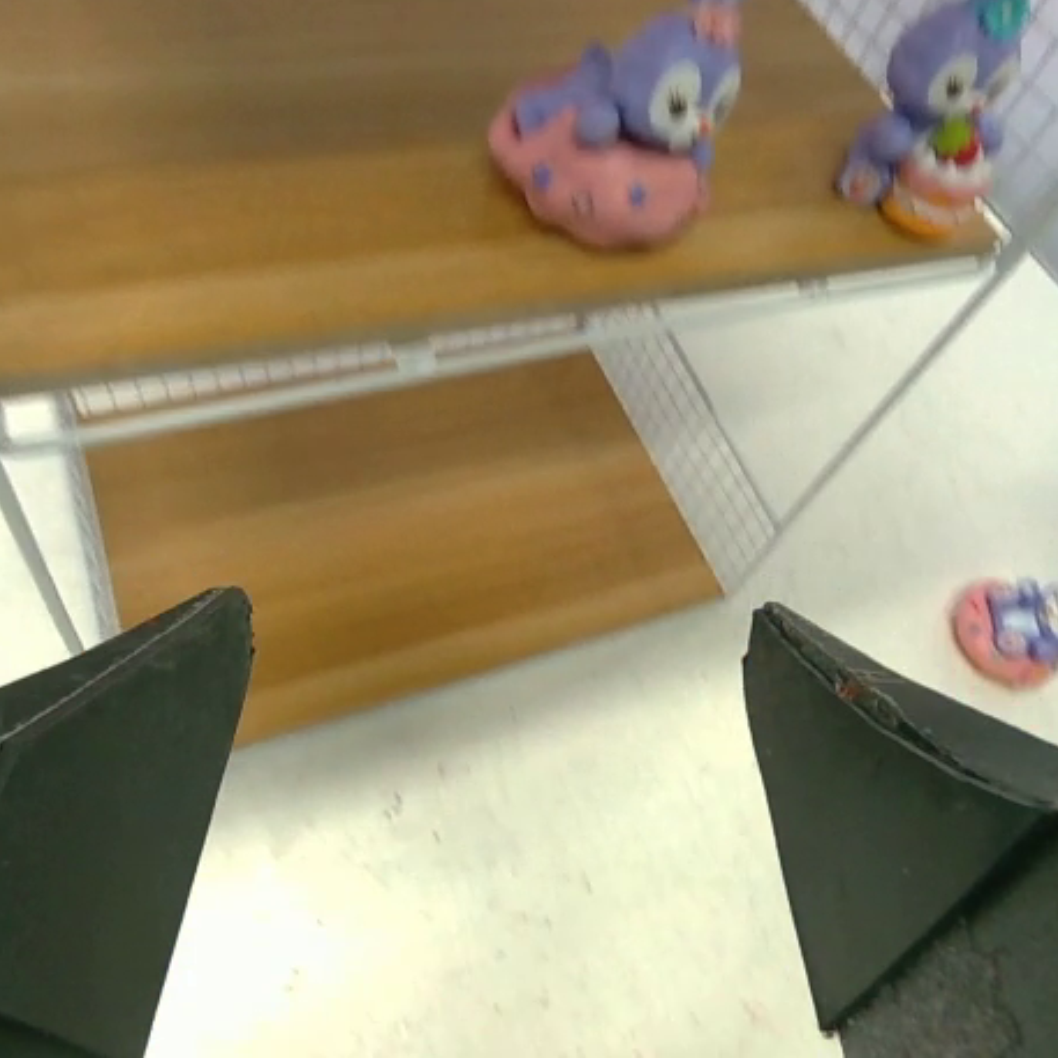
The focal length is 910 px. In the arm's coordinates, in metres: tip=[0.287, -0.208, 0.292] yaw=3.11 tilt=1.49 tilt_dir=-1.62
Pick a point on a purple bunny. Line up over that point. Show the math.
Purple bunny: at (660, 91)
Going straight down, the gripper lands at: (366, 924)
Offset right in the picture ≈ 0.031 m
Offset up in the picture ≈ 0.128 m
Picture right, in the arm's axes = (cos(yaw), sin(yaw)) = (cos(3.11), sin(3.11)) = (-1.000, 0.032)
Picture up, in the arm's axes = (-sin(yaw), cos(yaw)) = (-0.032, -1.000)
Move = offset right * picture right + offset up * picture up = 0.031 * (-1.000, 0.032) + 0.128 * (-0.032, -1.000) = (-0.035, -0.127) m
Target = tip + move = (0.287, -0.208) + (-0.035, -0.127) = (0.252, -0.335) m
Length of the move = sqrt((-0.035)^2 + (-0.127)^2) = 0.132 m
Lined up before the move (within 0.02 m)? 0.132 >= 0.02, so no
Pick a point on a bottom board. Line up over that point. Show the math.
Bottom board: at (420, 538)
Going straight down, the gripper lands at: (366, 924)
Offset right in the picture ≈ 0.006 m
Offset up in the picture ≈ 0.176 m
Picture right, in the arm's axes = (cos(yaw), sin(yaw)) = (cos(3.11), sin(3.11)) = (-1.000, 0.032)
Picture up, in the arm's axes = (-sin(yaw), cos(yaw)) = (-0.032, -1.000)
Move = offset right * picture right + offset up * picture up = 0.006 * (-1.000, 0.032) + 0.176 * (-0.032, -1.000) = (-0.012, -0.176) m
Target = tip + move = (0.287, -0.208) + (-0.012, -0.176) = (0.275, -0.384) m
Length of the move = sqrt((-0.012)^2 + (-0.176)^2) = 0.176 m
Lined up before the move (within 0.02 m)? 0.176 >= 0.02, so no
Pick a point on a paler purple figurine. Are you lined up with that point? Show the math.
Paler purple figurine: at (917, 165)
Going straight down, the gripper lands at: (366, 924)
Offset right in the picture ≈ 0.119 m
Offset up in the picture ≈ 0.161 m
Picture right, in the arm's axes = (cos(yaw), sin(yaw)) = (cos(3.11), sin(3.11)) = (-1.000, 0.032)
Picture up, in the arm's axes = (-sin(yaw), cos(yaw)) = (-0.032, -1.000)
Move = offset right * picture right + offset up * picture up = 0.119 * (-1.000, 0.032) + 0.161 * (-0.032, -1.000) = (-0.124, -0.157) m
Target = tip + move = (0.287, -0.208) + (-0.124, -0.157) = (0.163, -0.365) m
Length of the move = sqrt((-0.124)^2 + (-0.157)^2) = 0.200 m
Lined up (within 0.02 m)? 0.200 >= 0.02, so no
